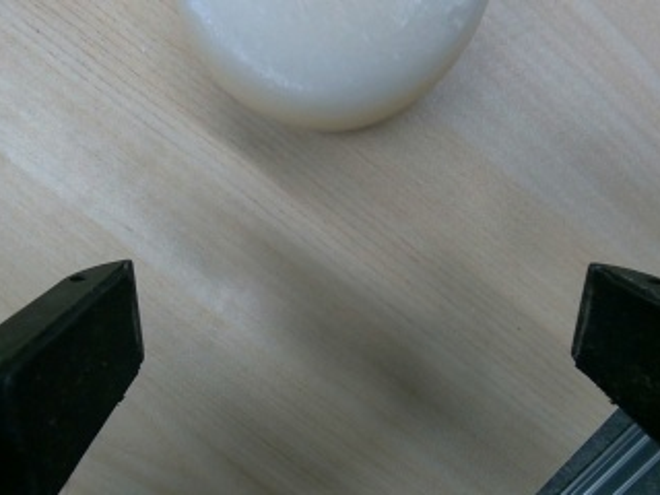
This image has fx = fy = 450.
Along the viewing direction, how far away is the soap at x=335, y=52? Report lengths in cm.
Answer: 8.6
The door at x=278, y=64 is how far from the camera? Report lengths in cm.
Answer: Can't see any door.
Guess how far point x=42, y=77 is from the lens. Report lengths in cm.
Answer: 12.0
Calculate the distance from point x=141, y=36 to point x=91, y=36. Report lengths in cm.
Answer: 1.4
